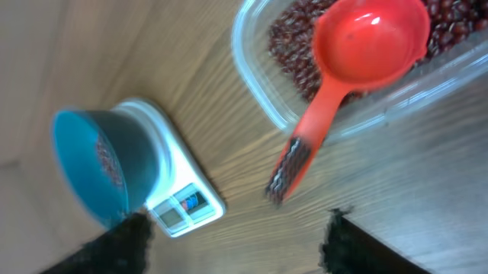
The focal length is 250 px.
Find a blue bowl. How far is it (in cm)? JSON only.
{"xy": [110, 200], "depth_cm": 37.6}
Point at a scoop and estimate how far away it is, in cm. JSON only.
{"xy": [371, 31], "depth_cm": 16.6}
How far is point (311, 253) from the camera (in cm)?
29.2
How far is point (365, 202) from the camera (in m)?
0.24
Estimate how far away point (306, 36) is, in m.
0.19
